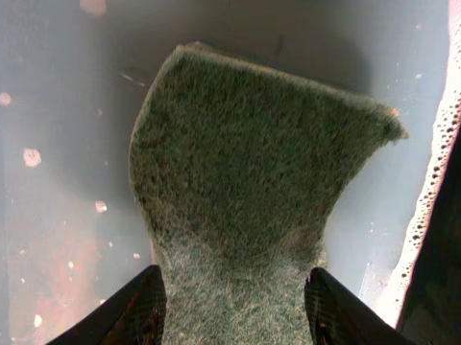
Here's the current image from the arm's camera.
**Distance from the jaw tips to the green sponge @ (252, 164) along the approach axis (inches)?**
0.4 inches

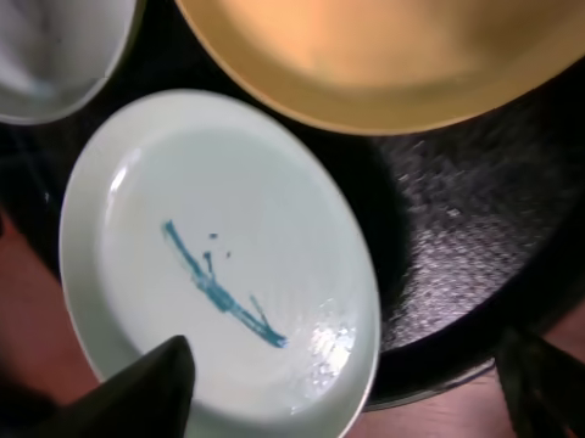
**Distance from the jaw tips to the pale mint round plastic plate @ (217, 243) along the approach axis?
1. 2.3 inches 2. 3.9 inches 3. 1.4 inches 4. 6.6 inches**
2. 3.9 inches

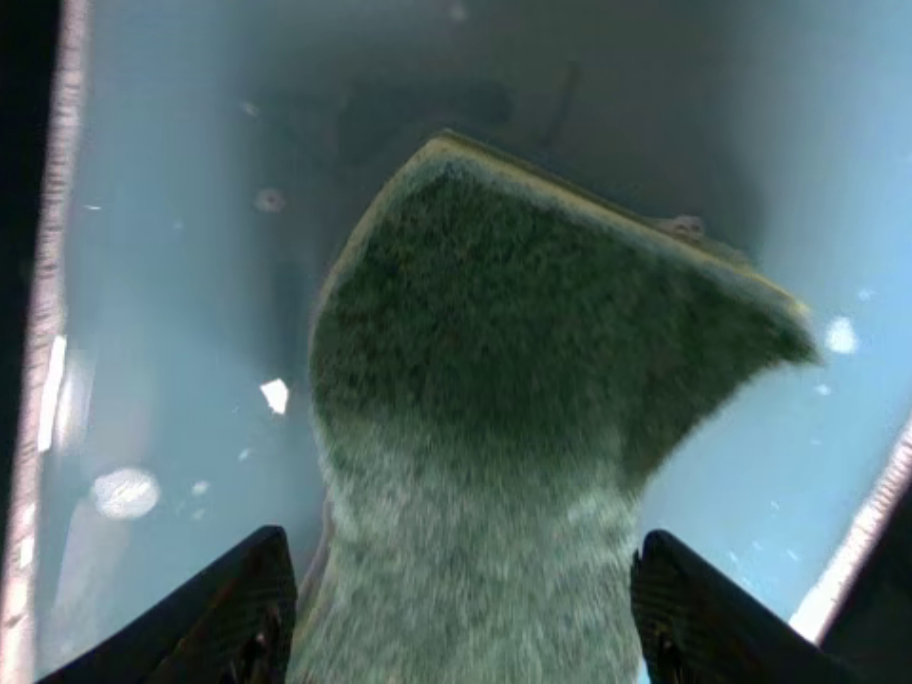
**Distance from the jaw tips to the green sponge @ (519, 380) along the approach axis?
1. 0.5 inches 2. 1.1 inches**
1. 0.5 inches

